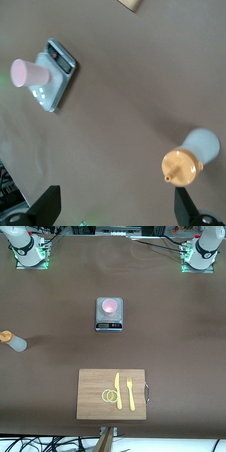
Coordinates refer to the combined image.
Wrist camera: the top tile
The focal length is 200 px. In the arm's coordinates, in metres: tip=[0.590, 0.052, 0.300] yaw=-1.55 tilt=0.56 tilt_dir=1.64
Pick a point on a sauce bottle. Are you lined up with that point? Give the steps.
Sauce bottle: at (193, 160)
Where the gripper would land: (196, 133)
Offset right in the image ≈ 0.024 m
Offset up in the image ≈ -0.015 m
Image right, in the arm's axes = (cos(yaw), sin(yaw)) = (cos(-1.55), sin(-1.55)) = (0.021, -1.000)
Image up, in the arm's axes = (-sin(yaw), cos(yaw)) = (1.000, 0.021)
Move = offset right × image right + offset up × image up = 0.024 × (0.021, -1.000) + (-0.015) × (1.000, 0.021) = (-0.014, -0.024) m
Target = tip + move = (0.590, 0.052) + (-0.014, -0.024) = (0.576, 0.028) m
Length of the move = √((-0.014)² + (-0.024)²) = 0.028 m
Lined up (within 0.02 m)? 0.028 ≥ 0.02, so no
